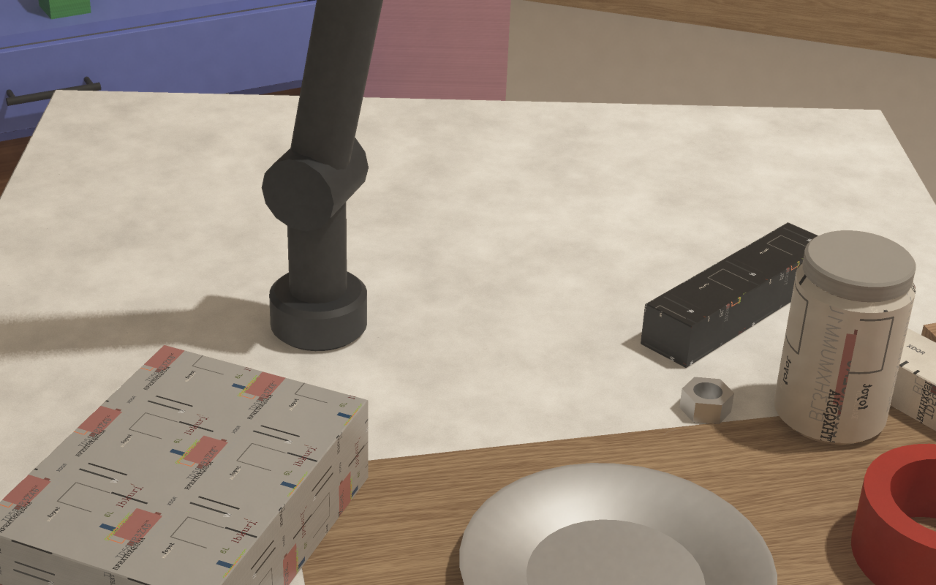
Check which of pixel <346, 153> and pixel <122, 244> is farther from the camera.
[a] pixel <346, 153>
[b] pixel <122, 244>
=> b
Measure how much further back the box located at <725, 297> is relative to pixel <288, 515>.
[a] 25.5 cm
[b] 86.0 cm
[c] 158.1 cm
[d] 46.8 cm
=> a
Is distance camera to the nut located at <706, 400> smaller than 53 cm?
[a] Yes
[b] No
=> b
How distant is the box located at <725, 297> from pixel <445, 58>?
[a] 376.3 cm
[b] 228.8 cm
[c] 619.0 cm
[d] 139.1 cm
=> d
